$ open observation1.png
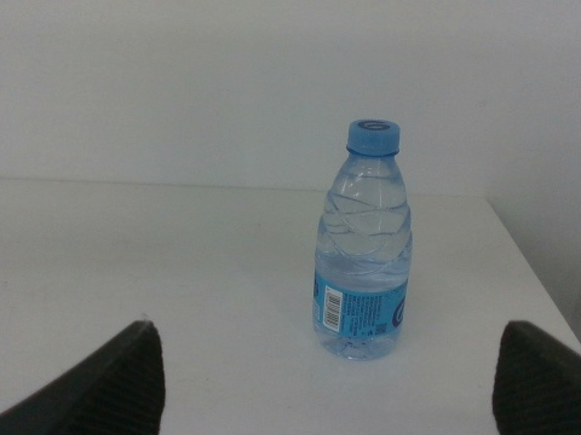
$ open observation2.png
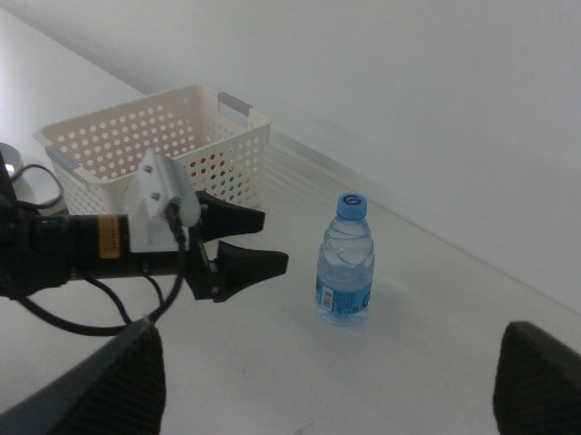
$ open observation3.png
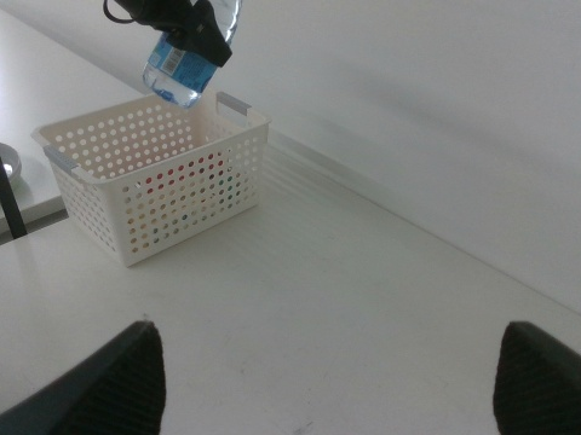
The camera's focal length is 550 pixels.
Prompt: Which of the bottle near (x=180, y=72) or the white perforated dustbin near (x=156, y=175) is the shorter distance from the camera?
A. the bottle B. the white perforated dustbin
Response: A. the bottle

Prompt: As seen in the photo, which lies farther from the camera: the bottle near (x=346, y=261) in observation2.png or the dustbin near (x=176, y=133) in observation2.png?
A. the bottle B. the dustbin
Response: B. the dustbin

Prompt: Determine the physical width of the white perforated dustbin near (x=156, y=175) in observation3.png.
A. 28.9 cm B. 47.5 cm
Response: A. 28.9 cm

